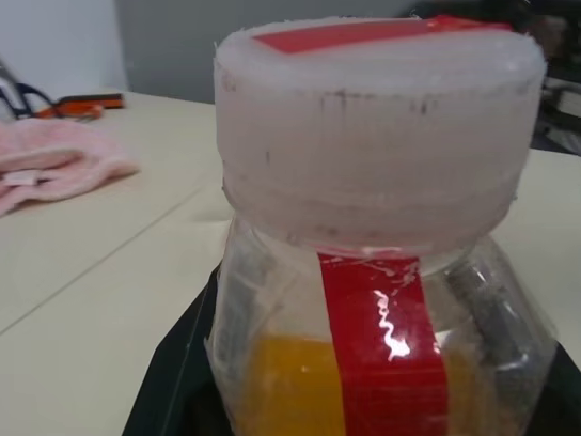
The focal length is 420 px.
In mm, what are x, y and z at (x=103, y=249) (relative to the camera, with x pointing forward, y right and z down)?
(333, -146, 25)

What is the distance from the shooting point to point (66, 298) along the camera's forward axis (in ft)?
0.93

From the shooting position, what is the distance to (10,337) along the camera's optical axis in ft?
0.82

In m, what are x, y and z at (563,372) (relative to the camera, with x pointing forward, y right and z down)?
(0.062, 0.041, 0.024)

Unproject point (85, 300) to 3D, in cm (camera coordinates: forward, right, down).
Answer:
(28.0, -13.5, 5.5)

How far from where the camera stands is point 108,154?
17.40 inches

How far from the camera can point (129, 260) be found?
321 millimetres

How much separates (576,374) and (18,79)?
74.1 cm

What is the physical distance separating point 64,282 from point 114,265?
0.04 meters

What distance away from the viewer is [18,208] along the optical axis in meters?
0.39

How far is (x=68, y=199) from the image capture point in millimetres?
404

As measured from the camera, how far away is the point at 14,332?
0.25 metres

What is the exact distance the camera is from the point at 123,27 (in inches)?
30.69

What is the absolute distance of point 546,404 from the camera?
61mm
